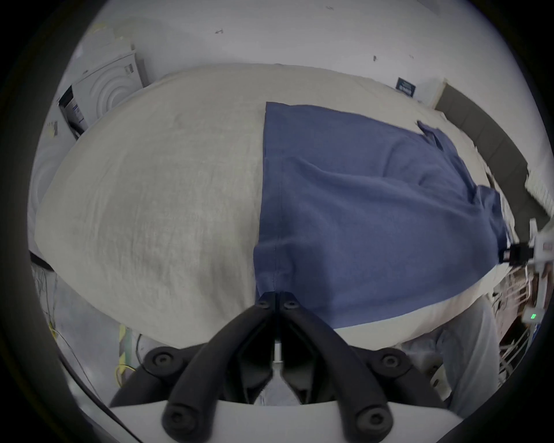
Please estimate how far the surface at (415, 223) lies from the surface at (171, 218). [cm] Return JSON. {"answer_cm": 29.8}
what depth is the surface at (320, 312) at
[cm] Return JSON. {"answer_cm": 13.4}
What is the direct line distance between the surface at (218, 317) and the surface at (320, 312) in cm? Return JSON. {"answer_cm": 9.0}
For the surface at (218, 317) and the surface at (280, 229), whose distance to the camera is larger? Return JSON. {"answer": "surface at (280, 229)"}
